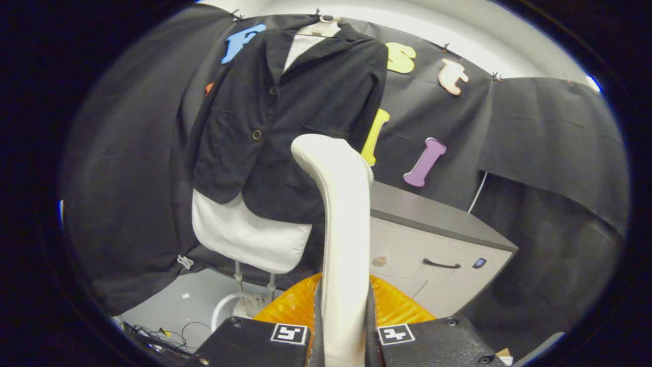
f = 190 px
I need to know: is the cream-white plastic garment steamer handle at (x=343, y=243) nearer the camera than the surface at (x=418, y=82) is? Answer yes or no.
Yes
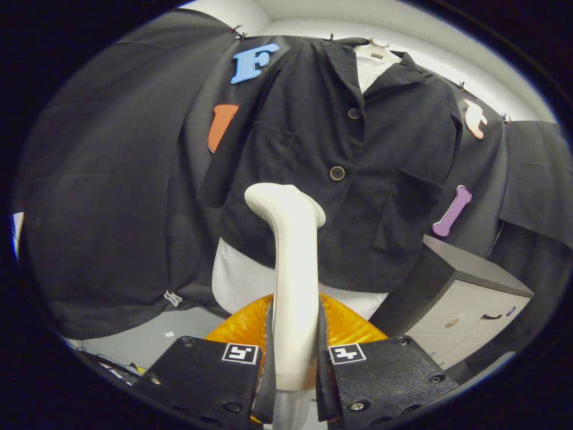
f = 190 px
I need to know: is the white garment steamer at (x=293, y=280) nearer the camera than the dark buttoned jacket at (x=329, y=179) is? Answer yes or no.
Yes
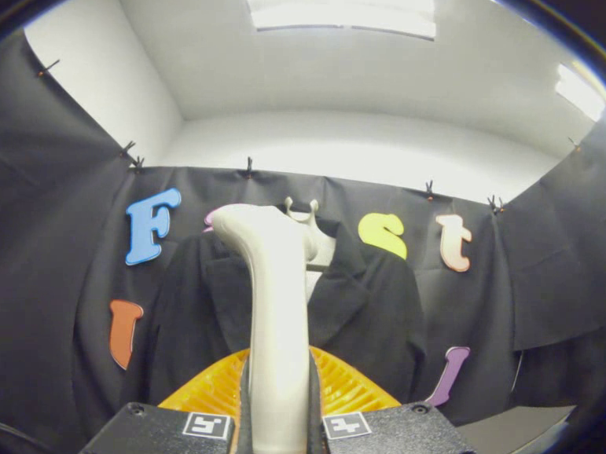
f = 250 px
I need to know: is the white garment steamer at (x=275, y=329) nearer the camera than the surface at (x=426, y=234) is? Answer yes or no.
Yes
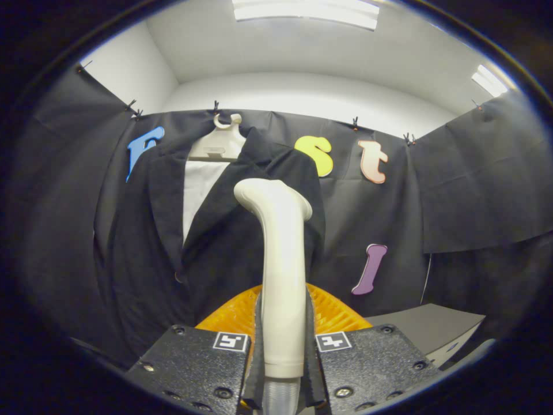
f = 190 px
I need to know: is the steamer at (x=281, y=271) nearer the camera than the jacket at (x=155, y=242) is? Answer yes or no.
Yes
